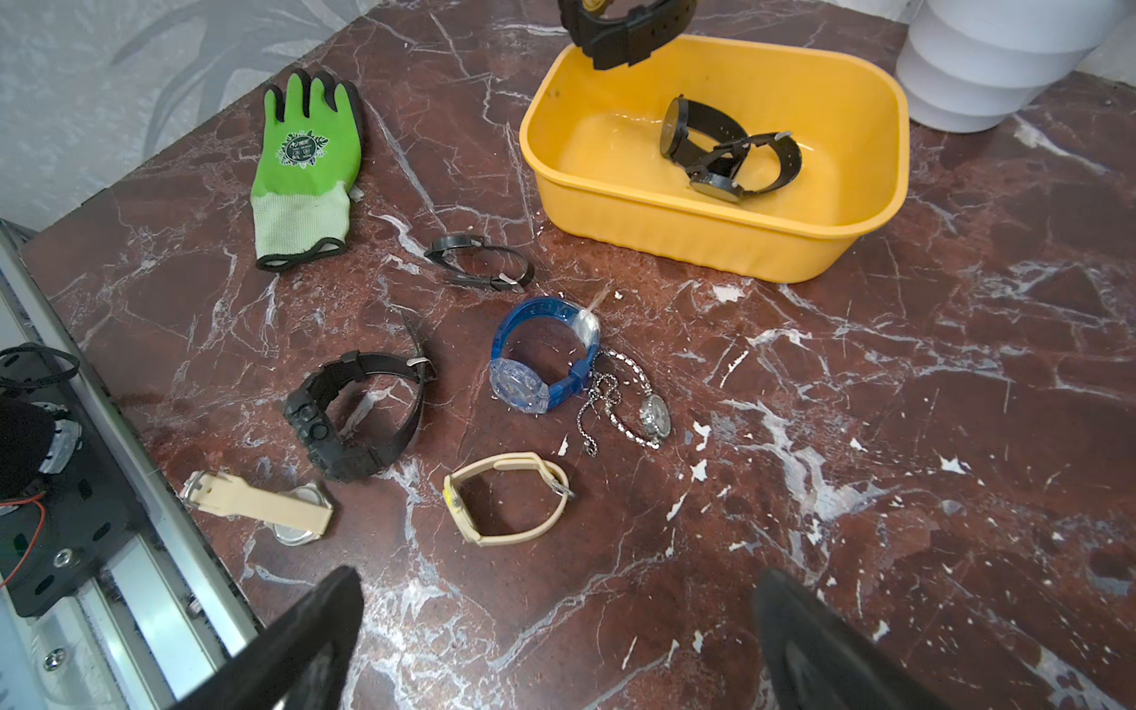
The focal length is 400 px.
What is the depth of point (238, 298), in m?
0.328
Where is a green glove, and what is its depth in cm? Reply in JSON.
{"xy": [308, 165], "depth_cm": 37.2}
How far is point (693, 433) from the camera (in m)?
0.251
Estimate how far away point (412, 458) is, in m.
0.260
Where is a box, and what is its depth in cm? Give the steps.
Location: (707, 234)
Edges: (535, 93), (908, 185)
Size in pixels = √((908 - 535)² + (185 - 93)²) = 384 px
Real size ≈ 24.8 cm
Depth = focal length · real size / size in pixels = 400 · 24.8 / 384 = 25.8 cm
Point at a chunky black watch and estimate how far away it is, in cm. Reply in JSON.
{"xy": [621, 34], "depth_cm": 21.0}
